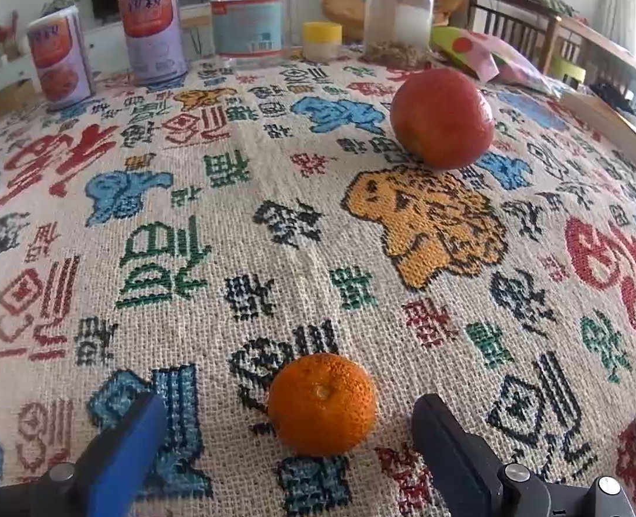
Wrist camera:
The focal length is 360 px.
**Depth estimate for the larger red apple near column 443, row 118, please. I need it in cm.**
18.8

**Depth estimate for the small mandarin near column 321, row 404, please. I need it in cm.**
9.2

**Depth estimate for the point at column 168, row 322, please. I need it in cm.**
13.3

**Depth estimate for the point at column 272, row 108, please. I need it in cm.**
27.7

**Depth estimate for the point at column 142, row 429, please. I need it in cm.**
8.2

**Depth estimate for the point at column 94, row 479, please. I need it in cm.**
5.6

**How far does the camera sit from the point at column 510, row 337 (cm)?**
13.8

